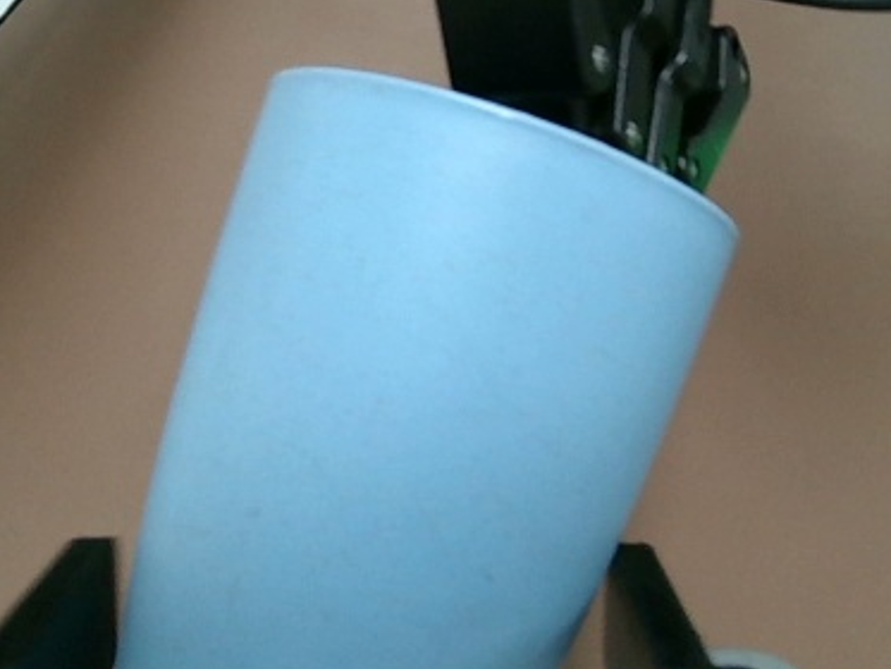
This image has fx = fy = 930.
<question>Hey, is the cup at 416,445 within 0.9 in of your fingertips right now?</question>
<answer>no</answer>
